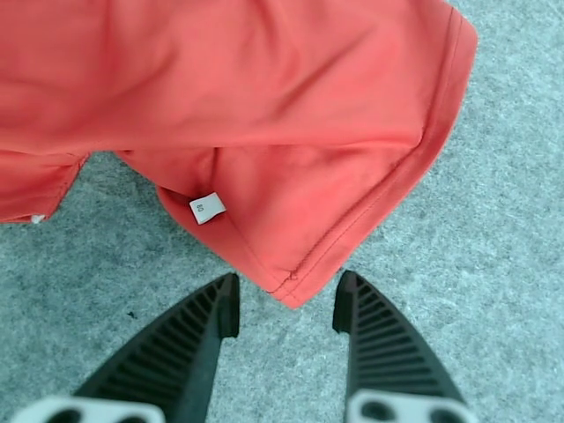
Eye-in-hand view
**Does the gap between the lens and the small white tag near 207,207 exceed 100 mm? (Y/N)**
Y

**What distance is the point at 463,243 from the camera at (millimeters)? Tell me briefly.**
Measured from the camera, the point at 463,243 is 234 mm away.

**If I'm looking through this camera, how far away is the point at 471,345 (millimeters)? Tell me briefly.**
Relative to the camera, the point at 471,345 sits at a depth of 216 mm.

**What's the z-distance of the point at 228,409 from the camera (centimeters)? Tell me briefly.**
The point at 228,409 has a depth from the camera of 19.4 cm.

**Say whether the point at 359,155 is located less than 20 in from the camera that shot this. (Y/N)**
Y

